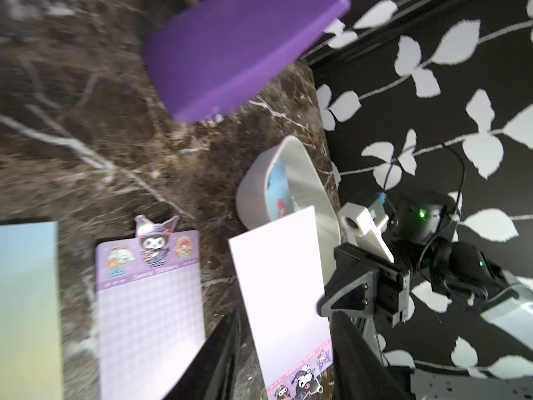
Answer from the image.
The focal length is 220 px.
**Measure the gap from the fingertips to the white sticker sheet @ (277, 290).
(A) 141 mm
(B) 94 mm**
A

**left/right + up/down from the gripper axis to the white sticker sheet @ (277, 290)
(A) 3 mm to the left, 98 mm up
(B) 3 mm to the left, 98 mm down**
B

